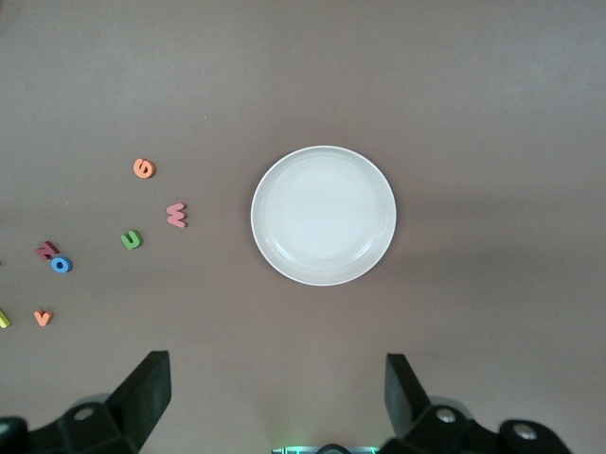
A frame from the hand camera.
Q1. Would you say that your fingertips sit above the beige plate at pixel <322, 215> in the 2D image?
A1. no

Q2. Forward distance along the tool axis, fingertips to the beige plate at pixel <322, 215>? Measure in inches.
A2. 14.3 in

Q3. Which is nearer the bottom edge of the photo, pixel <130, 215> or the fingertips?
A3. the fingertips

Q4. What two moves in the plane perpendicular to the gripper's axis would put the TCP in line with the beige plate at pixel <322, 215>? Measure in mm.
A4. right by 38 mm; up by 37 mm

